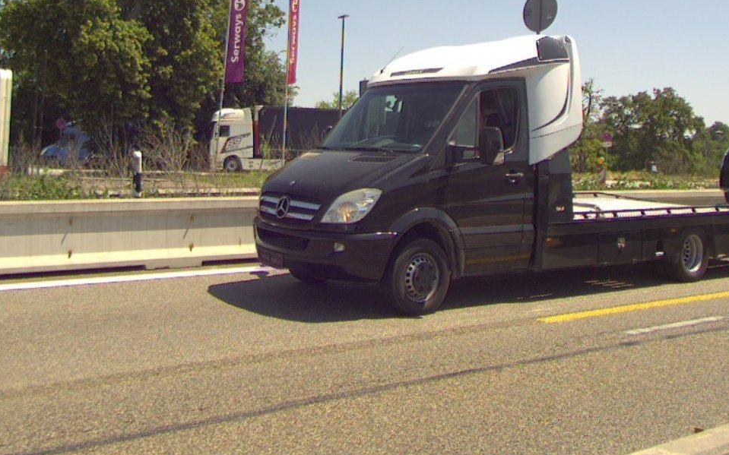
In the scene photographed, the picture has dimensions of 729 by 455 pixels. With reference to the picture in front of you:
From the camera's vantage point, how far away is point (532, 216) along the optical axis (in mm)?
7928

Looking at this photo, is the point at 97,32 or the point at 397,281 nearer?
the point at 397,281

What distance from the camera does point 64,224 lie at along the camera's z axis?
8157mm

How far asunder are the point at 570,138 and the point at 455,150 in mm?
1472

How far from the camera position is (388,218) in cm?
691

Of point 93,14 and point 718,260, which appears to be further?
point 93,14

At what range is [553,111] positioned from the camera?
8024 millimetres

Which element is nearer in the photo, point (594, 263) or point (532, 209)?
point (532, 209)

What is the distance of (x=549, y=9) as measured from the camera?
45.8 ft

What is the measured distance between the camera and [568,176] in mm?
8241

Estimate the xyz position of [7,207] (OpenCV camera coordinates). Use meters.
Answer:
(-3.84, -0.18, 7.71)

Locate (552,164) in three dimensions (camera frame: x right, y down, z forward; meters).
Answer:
(1.94, -0.65, 8.14)

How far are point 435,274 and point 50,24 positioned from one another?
28.0 m

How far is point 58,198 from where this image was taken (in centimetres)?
802

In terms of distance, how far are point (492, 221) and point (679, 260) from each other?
11.2 feet

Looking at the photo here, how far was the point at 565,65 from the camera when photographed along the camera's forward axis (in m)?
8.09

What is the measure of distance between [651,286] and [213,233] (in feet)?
16.6

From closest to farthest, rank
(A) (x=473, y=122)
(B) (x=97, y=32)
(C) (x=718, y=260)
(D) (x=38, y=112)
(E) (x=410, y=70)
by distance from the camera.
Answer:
(A) (x=473, y=122) → (E) (x=410, y=70) → (C) (x=718, y=260) → (B) (x=97, y=32) → (D) (x=38, y=112)

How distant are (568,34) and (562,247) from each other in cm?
224

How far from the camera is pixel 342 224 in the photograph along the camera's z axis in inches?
282

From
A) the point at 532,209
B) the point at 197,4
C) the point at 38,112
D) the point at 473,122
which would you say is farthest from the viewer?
the point at 38,112

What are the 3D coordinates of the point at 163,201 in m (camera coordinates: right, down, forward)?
(-2.42, -0.29, 8.81)

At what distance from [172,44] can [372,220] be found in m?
26.3
